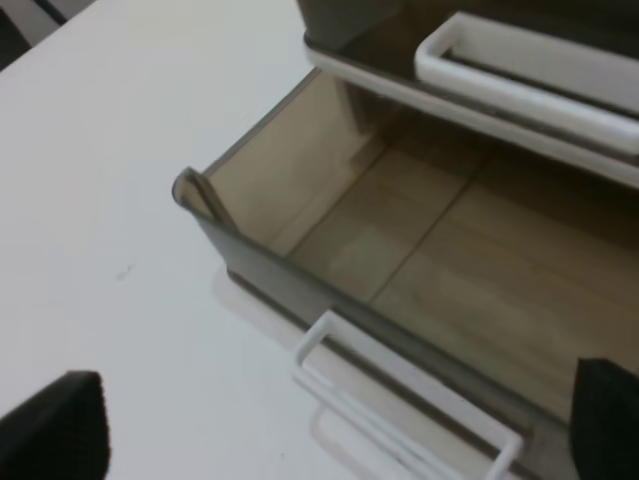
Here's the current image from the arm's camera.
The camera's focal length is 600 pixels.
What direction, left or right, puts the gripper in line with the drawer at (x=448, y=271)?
Right, I think.

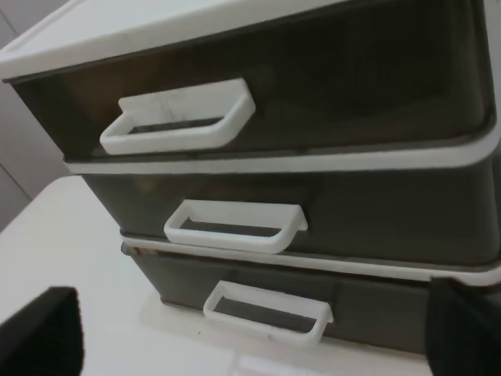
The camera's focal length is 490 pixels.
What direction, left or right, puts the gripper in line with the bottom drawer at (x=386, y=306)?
Right, I think.

